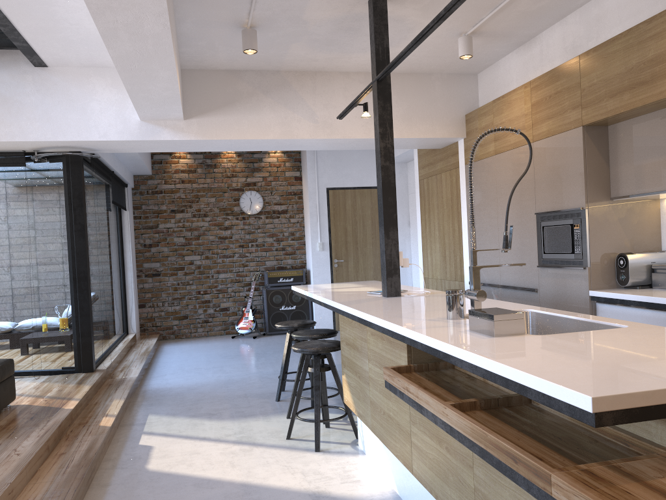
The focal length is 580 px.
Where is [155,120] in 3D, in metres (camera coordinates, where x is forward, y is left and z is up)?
(4.98, 1.54, 1.19)

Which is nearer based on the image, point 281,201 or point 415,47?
point 415,47

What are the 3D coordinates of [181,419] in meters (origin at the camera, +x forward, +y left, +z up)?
(4.39, 1.15, -1.22)

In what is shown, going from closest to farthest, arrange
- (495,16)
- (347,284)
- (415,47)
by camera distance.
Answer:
(415,47)
(495,16)
(347,284)

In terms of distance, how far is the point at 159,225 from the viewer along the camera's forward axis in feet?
27.7

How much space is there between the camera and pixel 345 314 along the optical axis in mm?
3422

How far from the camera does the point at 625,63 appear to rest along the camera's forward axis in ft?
11.5

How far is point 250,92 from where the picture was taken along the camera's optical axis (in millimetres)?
5158

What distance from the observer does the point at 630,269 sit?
3853mm

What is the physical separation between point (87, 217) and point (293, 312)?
11.8 ft

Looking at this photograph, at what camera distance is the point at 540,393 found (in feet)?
4.74

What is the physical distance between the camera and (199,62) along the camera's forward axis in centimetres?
489

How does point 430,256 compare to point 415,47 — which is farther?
point 430,256

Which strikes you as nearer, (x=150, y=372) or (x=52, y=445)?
(x=52, y=445)

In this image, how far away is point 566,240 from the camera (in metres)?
4.17

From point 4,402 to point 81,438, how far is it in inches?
30.4

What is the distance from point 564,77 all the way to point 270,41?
220 centimetres

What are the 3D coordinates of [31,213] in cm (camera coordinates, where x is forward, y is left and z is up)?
(539, 282, 42)

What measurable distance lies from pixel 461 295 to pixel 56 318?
14.0 feet

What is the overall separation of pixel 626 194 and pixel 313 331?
7.73 ft

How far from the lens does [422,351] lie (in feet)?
7.92

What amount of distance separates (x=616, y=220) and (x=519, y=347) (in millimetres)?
2606

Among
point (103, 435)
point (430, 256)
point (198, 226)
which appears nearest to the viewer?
point (103, 435)
